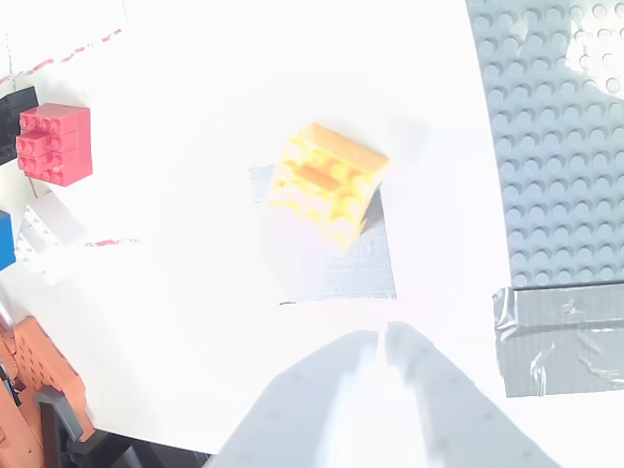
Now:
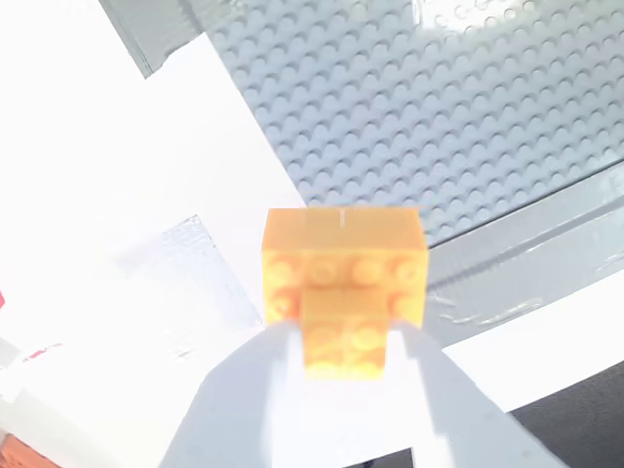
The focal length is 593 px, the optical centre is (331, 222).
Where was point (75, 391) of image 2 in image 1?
[133, 299]
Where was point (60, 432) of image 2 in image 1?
[93, 335]
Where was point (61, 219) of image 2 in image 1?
[204, 103]
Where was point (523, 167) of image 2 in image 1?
out of view
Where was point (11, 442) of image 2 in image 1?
[29, 326]
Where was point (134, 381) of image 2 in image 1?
[210, 312]
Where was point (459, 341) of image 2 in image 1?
[584, 392]
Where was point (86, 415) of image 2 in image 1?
[133, 329]
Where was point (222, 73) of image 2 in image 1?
[466, 12]
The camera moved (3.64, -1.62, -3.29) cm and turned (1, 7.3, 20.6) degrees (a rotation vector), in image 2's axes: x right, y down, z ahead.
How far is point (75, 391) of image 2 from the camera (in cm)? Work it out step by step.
Same point in image 1: (133, 299)
Lens distortion: too large to triangulate
Depth ~ 30.2 cm
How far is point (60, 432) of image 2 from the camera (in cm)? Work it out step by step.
Same point in image 1: (93, 335)
Lens distortion: too large to triangulate
Depth ~ 32.5 cm
